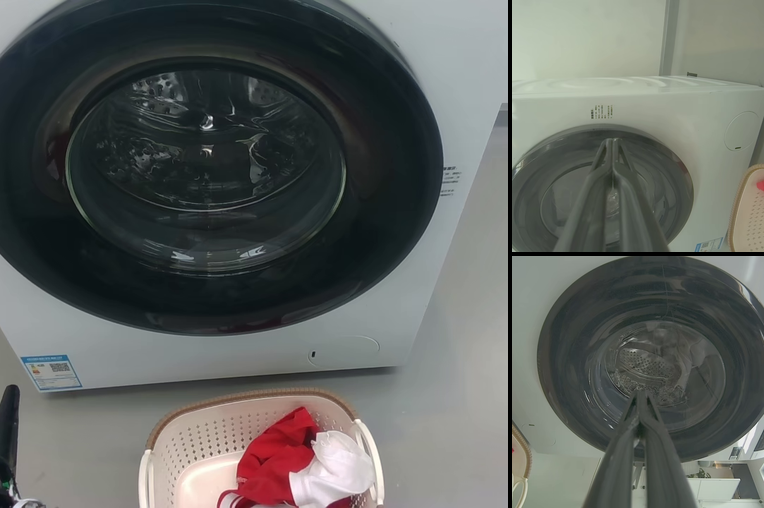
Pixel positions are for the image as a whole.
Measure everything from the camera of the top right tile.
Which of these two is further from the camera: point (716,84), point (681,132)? Point (716,84).
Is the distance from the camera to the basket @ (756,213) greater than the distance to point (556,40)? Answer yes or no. No.
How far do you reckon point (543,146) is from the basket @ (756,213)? 21.7 inches.
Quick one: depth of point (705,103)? 17.4 inches.
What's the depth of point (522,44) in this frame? 31.5 inches.
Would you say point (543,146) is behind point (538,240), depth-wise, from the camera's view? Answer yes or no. No.
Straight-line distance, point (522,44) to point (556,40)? 6.5 inches.
